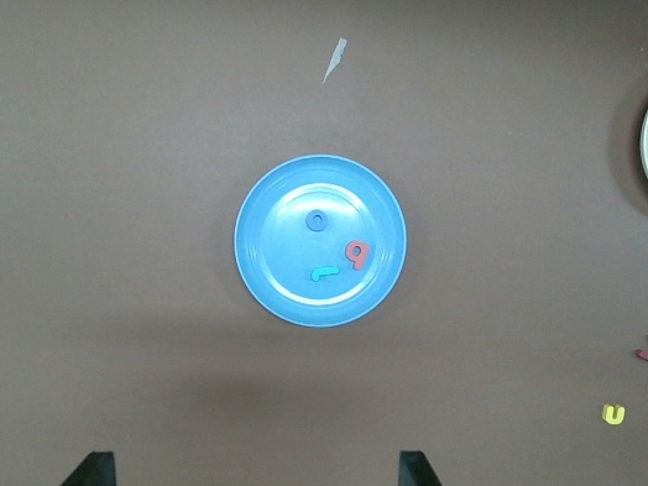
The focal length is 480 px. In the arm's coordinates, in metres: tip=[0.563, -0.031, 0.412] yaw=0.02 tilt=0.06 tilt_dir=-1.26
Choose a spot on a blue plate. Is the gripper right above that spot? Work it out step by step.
Blue plate: at (273, 276)
Spot straight below the gripper: (275, 283)
Offset right in the image: about -0.002 m
Offset up in the image: about 0.009 m
Image right, in the arm's axes = (cos(yaw), sin(yaw)) = (cos(0.02), sin(0.02)) = (1.000, 0.020)
Image up, in the arm's axes = (-sin(yaw), cos(yaw)) = (-0.020, 1.000)
Move = offset right * image right + offset up * image up = -0.002 * (1.000, 0.020) + 0.009 * (-0.020, 1.000) = (-0.002, 0.009) m
New position = tip + move = (0.563, -0.031) + (-0.002, 0.009) = (0.561, -0.022) m
Distance to move = sqrt((-0.002)^2 + 0.009^2) = 0.009 m
Lined up (within 0.02 m)? 0.009 < 0.02, so yes
